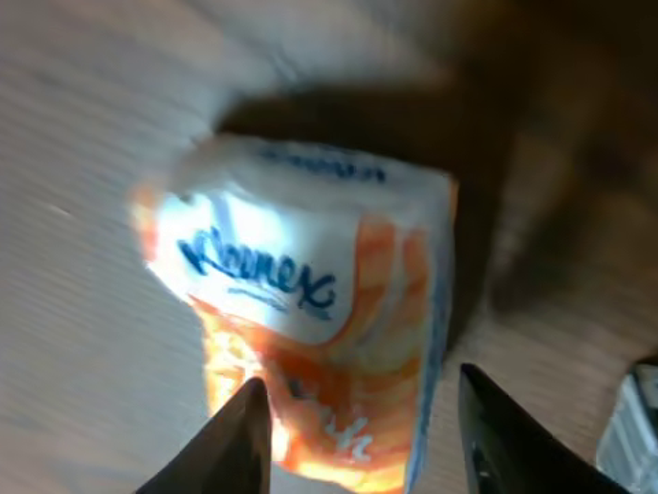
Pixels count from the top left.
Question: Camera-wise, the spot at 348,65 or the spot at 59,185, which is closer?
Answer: the spot at 348,65

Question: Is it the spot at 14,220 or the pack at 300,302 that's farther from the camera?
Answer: the spot at 14,220

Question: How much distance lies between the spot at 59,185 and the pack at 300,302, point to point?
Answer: 75 mm

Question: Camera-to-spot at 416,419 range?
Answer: 93 mm

